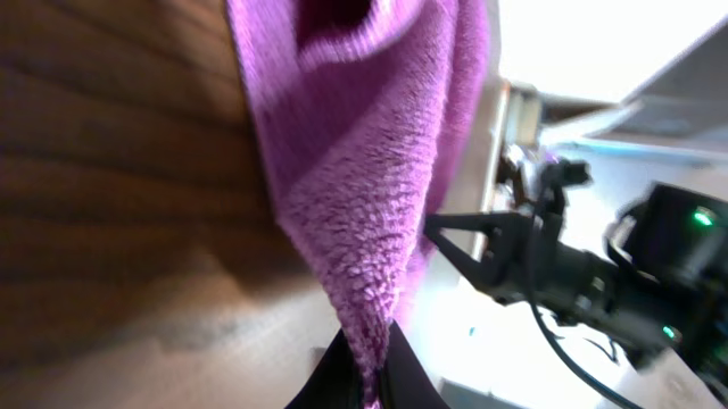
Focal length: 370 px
Out of the point at (509, 102) and the point at (113, 288), closest to the camera is the point at (113, 288).
The point at (491, 195) appears at a camera distance of 122.4 cm.
Checking the point at (543, 88) against the point at (159, 150), the farther from the camera turns out to be the point at (543, 88).
Seen from the camera, the point at (651, 35) lies at a depth of 72.5 cm.
The point at (511, 364) is at a depth of 280.3 cm.
Going straight from the point at (651, 35) to the point at (509, 102) covers 49.5 cm.
